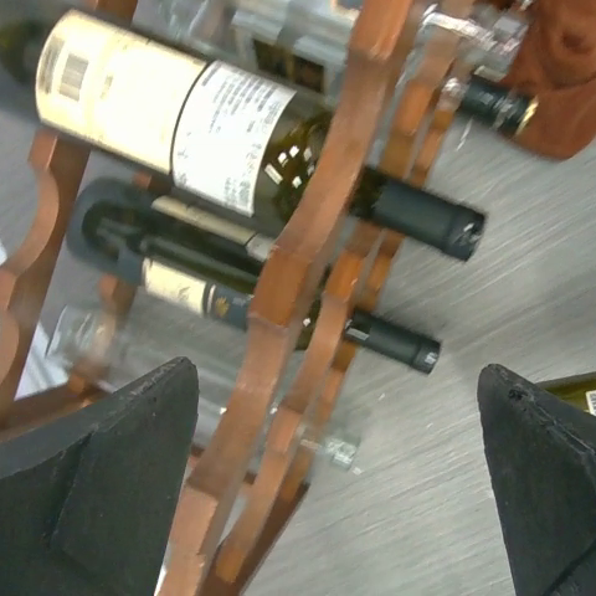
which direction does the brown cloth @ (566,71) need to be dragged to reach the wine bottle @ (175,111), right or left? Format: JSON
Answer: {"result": "left"}
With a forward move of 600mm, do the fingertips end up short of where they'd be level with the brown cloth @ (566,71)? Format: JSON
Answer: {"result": false}
